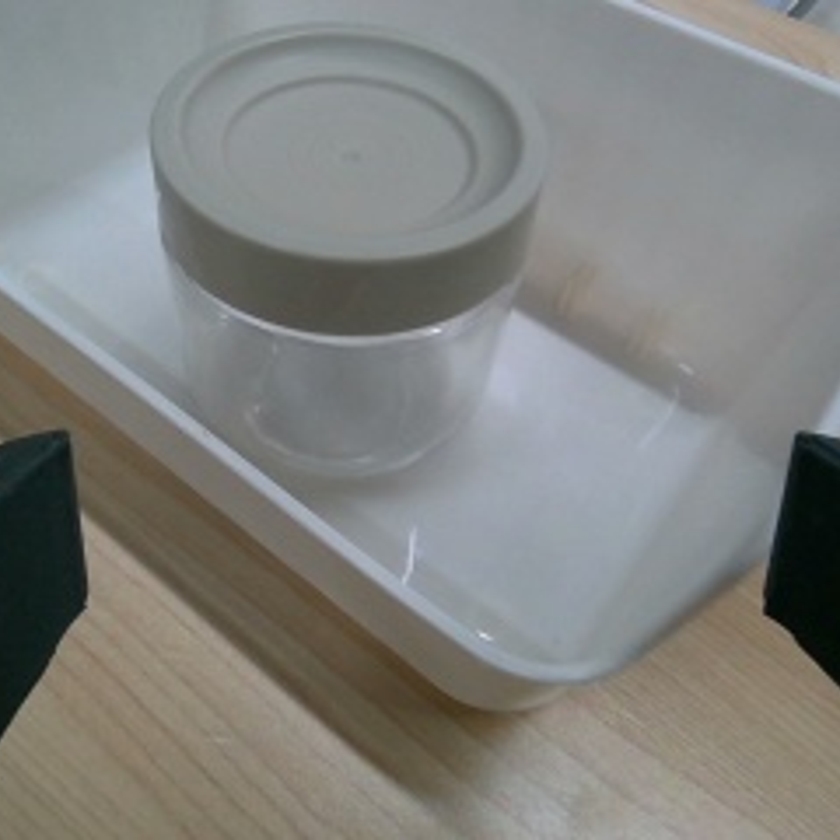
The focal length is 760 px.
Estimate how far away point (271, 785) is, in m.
0.16
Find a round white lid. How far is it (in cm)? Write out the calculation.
Location: (348, 148)
Edge pixels: (159, 180), (540, 180)
Apparent size = 540 - 159 = 381 px
Real size ≈ 7.1 cm
Depth = focal length × real size / apparent size = 760 × 7.1 / 381 = 14.2 cm
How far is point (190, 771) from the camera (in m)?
0.16
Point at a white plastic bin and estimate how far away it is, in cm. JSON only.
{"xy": [750, 211], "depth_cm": 19.3}
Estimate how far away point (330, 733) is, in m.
0.17
